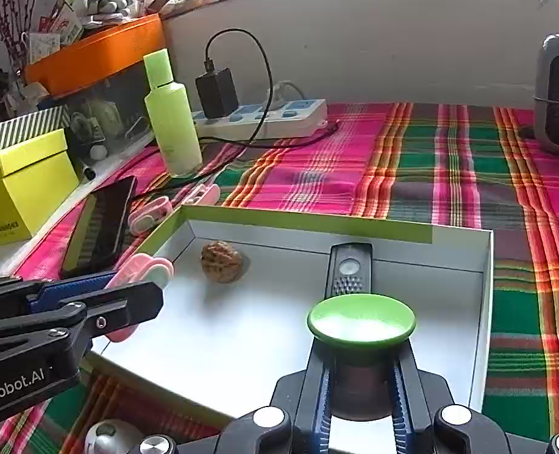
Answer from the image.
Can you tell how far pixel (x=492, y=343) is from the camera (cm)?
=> 17.5
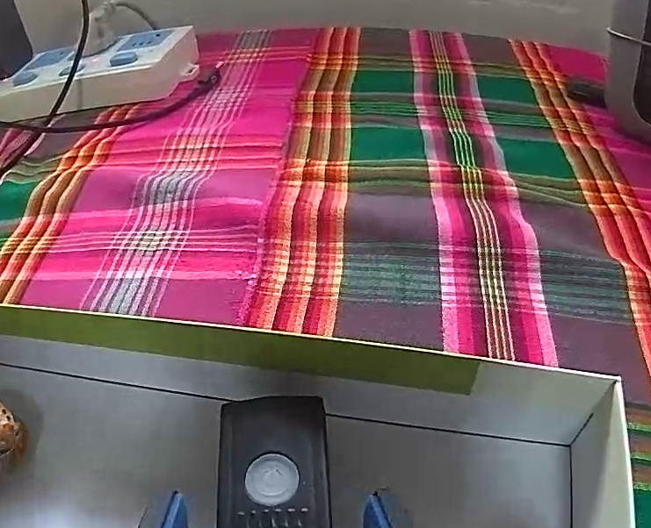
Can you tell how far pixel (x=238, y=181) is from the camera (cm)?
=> 24.4
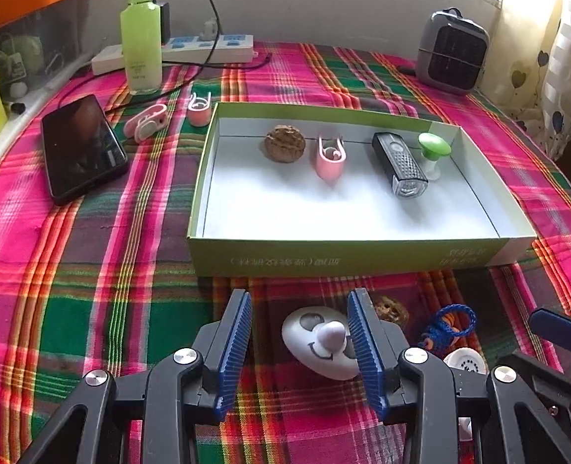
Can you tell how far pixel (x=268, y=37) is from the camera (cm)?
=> 52.6
